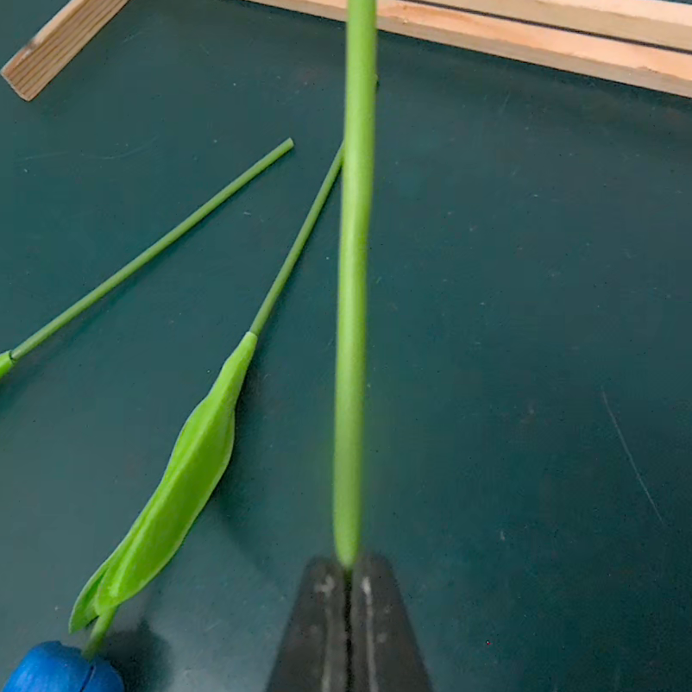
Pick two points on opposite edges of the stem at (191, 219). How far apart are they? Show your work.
Physical span ≈ 18.3 cm
Edges: (12, 358), (292, 142)
Span in pixels = √((292 − 12)² + (358 − 142)²) = 354 px
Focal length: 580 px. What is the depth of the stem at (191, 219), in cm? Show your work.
Depth = focal length × physical span / span in pixels = 580 × 18.3 / 354 = 30.0 cm
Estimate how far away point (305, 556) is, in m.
0.217
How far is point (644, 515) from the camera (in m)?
0.199
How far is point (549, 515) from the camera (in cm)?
20.5
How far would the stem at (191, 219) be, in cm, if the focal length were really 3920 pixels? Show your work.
Depth = focal length × physical span / span in pixels = 3920 × 18.3 / 354 = 202.6 cm
